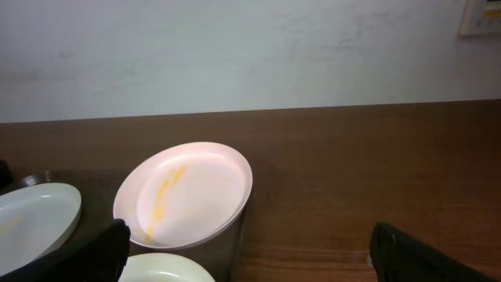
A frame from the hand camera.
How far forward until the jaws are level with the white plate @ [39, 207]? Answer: Roughly 9.0 in
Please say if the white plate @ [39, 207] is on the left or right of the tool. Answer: Left
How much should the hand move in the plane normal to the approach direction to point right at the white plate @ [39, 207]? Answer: 12.5 in left, then 7.1 in down
